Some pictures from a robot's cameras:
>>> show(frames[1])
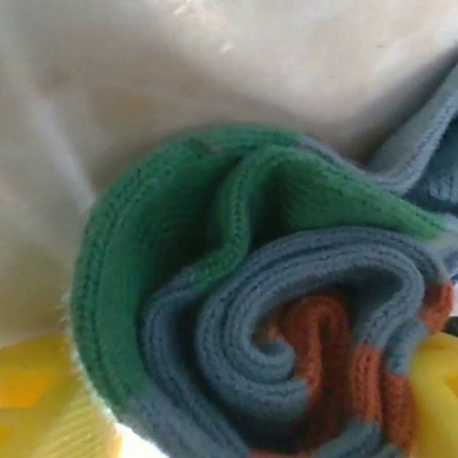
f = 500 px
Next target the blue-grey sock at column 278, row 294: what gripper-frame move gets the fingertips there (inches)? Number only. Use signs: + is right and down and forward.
0.2, -1.0, -0.6
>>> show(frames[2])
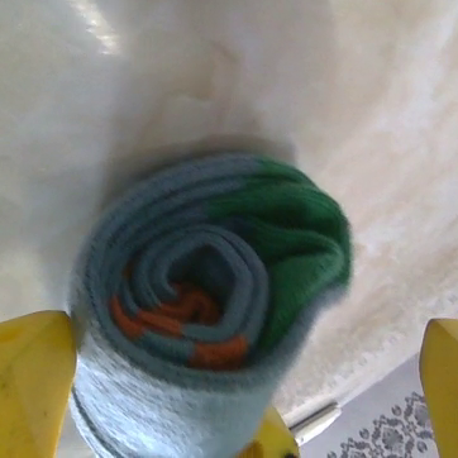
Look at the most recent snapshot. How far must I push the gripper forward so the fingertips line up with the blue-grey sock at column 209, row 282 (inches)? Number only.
0.7
